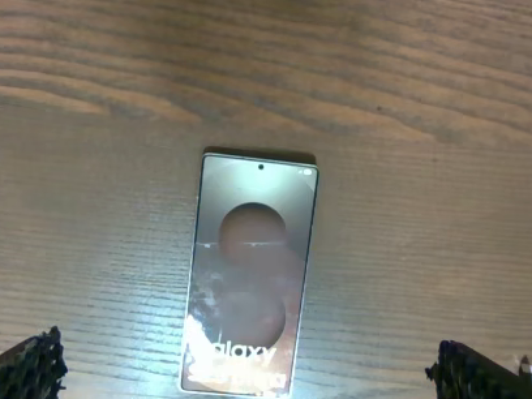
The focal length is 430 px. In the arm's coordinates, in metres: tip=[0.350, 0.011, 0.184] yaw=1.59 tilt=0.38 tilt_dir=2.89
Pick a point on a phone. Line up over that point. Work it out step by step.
Phone: pixel (256, 206)
Going straight down, the gripper lands at: (225, 239)
Offset right in the image ≈ 0.020 m
Offset up in the image ≈ 0.023 m
Image right, in the arm's axes = (cos(yaw), sin(yaw)) = (cos(1.59), sin(1.59)) = (-0.019, 1.000)
Image up, in the arm's axes = (-sin(yaw), cos(yaw)) = (-1.000, -0.019)
Move = offset right × image right + offset up × image up = 0.020 × (-0.019, 1.000) + 0.023 × (-1.000, -0.019) = (-0.023, 0.020) m
Goal = tip + move = (0.350, 0.011) + (-0.023, 0.020) = (0.327, 0.031) m
Length of the move = √((-0.023)² + 0.020²) = 0.030 m
Lined up to begin with (within 0.02 m)? 0.030 ≥ 0.02, so no
